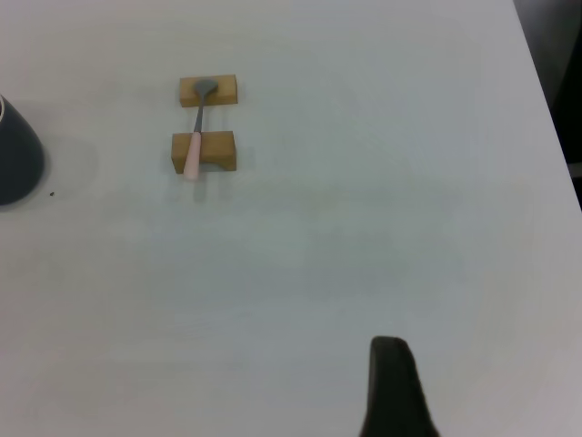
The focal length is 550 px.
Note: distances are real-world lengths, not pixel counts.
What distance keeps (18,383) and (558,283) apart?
471 mm

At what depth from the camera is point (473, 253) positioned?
1.686 ft

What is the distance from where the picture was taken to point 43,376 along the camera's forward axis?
0.462 m

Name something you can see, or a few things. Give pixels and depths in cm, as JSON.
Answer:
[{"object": "cup", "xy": [14, 150], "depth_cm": 51.4}, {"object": "spoon", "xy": [195, 146], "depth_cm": 54.0}]

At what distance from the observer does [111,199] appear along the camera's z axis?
54.9 centimetres

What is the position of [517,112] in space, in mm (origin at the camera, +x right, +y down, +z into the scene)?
(247, -118, 596)

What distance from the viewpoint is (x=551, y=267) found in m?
0.506

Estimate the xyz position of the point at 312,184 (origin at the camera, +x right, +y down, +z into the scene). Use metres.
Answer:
(0.026, -0.039, 0.555)

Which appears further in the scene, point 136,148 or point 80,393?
point 136,148

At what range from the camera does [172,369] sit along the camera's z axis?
1.521 ft

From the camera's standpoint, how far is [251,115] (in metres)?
0.600

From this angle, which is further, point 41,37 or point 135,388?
point 41,37

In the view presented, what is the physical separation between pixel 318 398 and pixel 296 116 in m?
0.296

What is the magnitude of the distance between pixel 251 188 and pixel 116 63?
0.234 metres

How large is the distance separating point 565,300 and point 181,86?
0.438 meters

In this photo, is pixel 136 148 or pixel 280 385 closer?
pixel 280 385

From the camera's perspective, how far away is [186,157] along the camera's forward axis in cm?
53.9

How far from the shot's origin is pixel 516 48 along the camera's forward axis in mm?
643
